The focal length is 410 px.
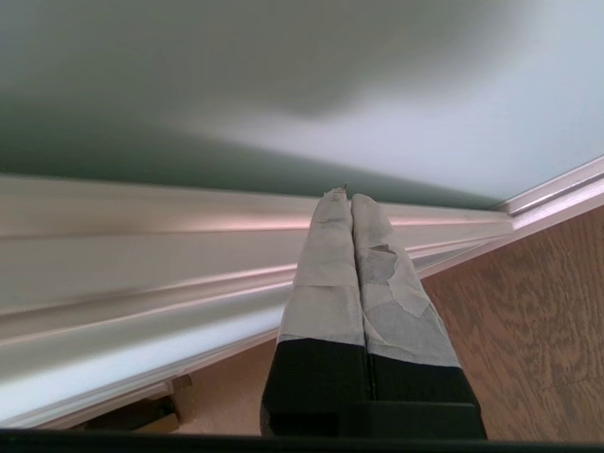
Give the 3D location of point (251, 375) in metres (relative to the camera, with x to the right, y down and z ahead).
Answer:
(-0.118, 0.357, 0.968)

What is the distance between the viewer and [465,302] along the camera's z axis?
696 mm

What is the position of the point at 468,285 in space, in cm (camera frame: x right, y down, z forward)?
(28.9, 10.2, 69.4)

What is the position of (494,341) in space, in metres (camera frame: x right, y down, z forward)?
(0.324, 0.193, 0.669)

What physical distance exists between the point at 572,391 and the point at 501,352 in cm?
11.0

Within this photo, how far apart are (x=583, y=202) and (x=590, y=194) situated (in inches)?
0.64

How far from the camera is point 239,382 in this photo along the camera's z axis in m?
0.991

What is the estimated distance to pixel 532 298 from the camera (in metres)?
0.637

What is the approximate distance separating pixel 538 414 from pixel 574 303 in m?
0.189

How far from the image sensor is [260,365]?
0.957 meters

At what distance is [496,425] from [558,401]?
0.107 m

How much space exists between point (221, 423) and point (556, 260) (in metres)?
0.850

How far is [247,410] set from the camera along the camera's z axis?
38.34 inches

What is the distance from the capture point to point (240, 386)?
3.251ft

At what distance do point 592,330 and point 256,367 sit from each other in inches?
26.84

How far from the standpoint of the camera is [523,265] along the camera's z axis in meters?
0.646

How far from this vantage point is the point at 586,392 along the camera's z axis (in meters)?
0.596

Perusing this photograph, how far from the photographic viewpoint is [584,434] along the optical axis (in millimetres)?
588
